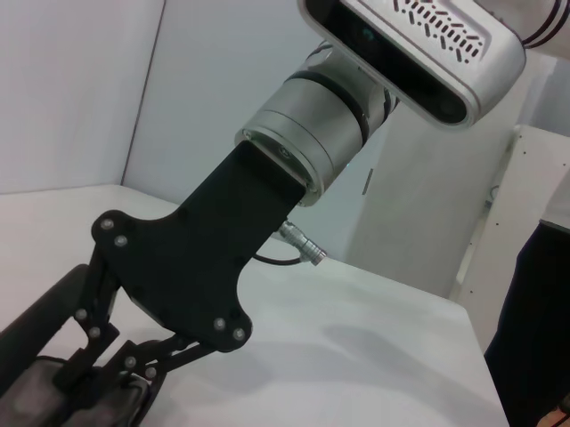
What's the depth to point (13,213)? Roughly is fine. approximately 61 centimeters
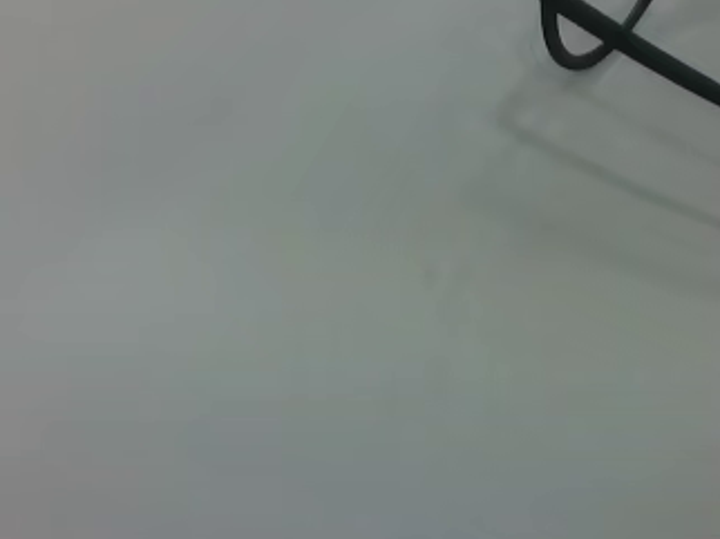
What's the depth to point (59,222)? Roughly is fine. approximately 43 centimeters
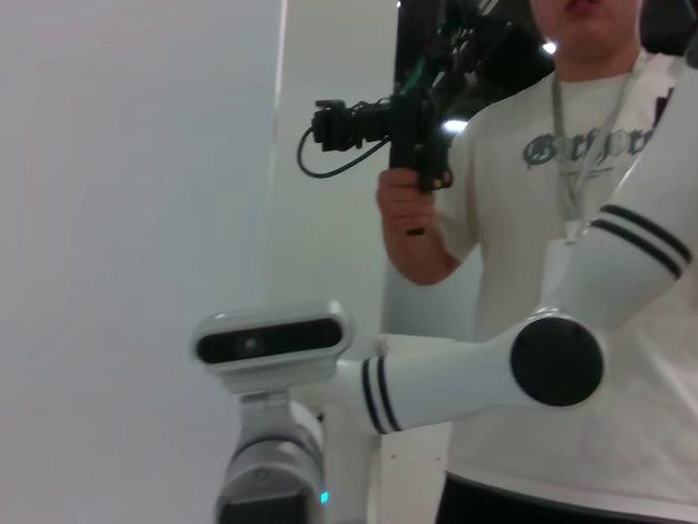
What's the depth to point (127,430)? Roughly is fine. approximately 72 centimeters
